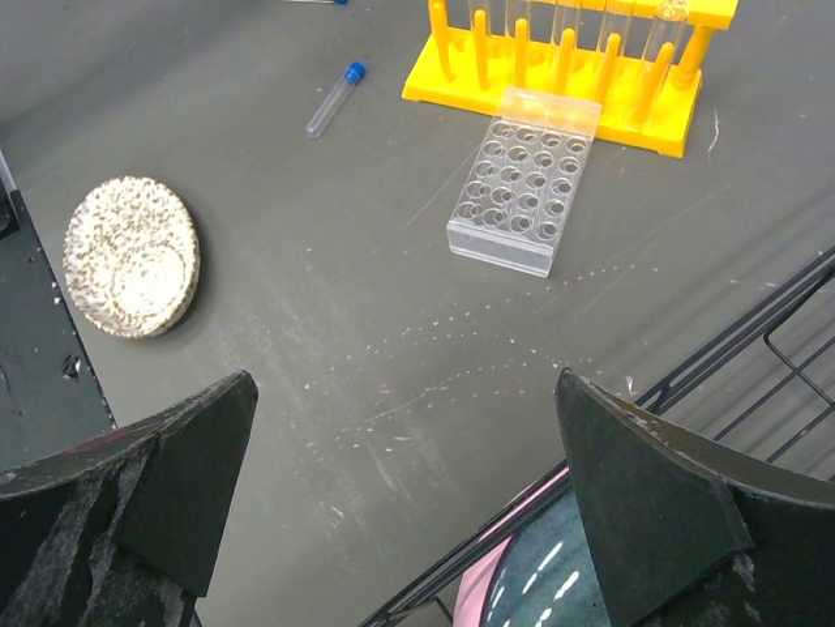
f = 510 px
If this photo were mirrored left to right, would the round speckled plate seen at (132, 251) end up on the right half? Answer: yes
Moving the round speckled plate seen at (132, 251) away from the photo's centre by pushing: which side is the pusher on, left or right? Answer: right
